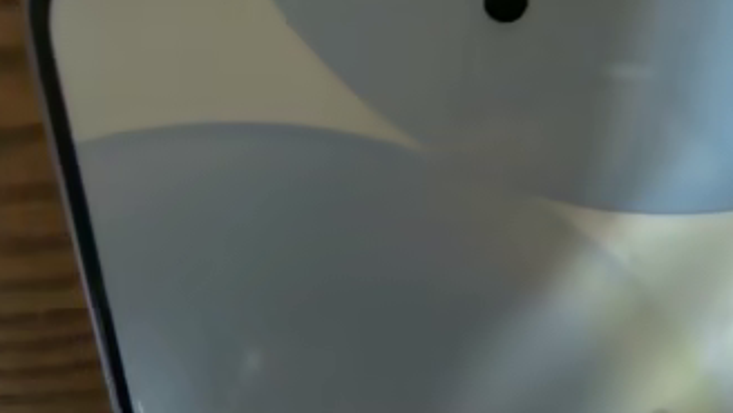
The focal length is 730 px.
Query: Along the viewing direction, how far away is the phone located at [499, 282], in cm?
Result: 7
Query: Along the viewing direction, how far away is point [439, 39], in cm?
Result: 6
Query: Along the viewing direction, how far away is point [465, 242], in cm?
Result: 7
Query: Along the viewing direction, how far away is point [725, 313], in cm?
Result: 7
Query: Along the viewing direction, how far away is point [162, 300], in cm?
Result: 7
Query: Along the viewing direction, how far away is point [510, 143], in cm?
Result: 6
